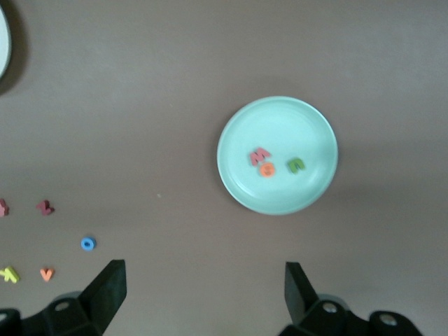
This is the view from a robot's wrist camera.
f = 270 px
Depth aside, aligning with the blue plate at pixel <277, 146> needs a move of 4 inches right and 2 inches up.
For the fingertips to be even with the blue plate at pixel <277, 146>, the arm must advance 12 inches.
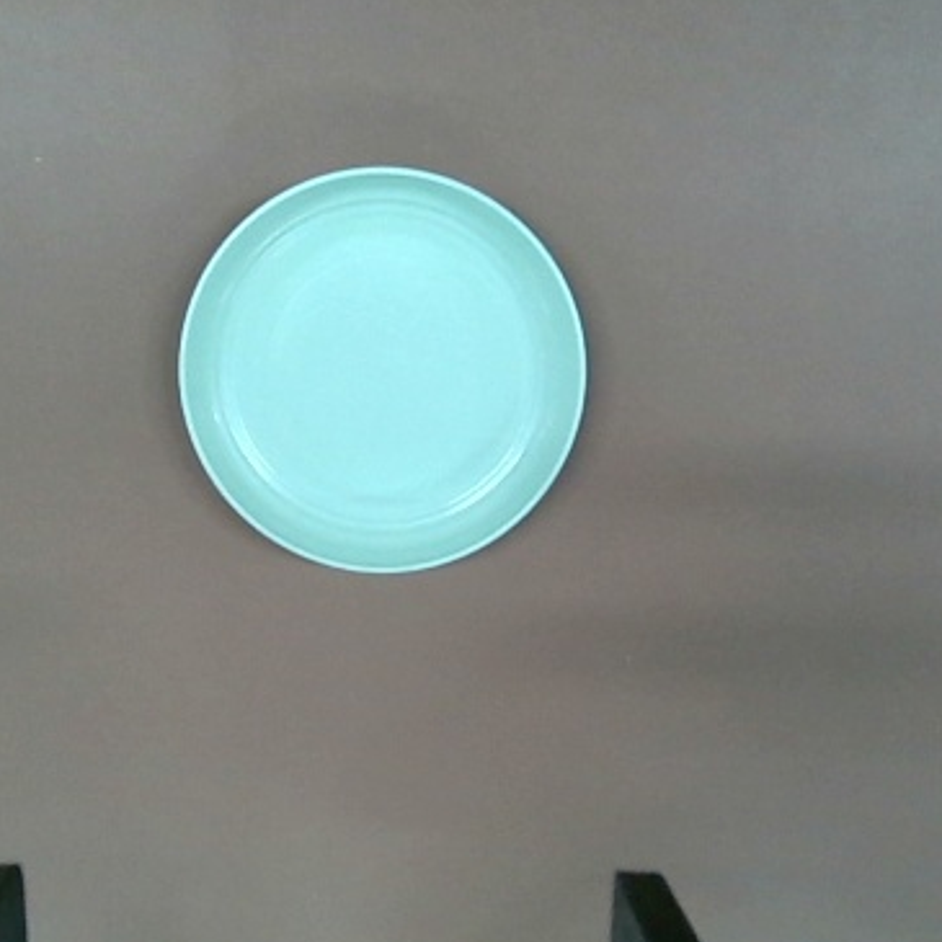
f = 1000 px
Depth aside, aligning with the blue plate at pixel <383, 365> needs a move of 0 inches right and 4 inches up.
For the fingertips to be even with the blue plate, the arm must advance 14 inches.
